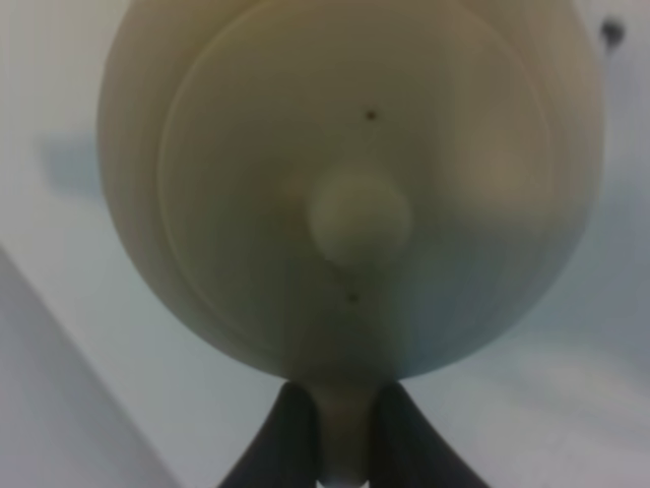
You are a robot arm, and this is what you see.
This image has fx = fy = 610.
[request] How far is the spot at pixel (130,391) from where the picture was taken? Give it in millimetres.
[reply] 313
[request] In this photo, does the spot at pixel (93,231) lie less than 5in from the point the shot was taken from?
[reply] Nope.
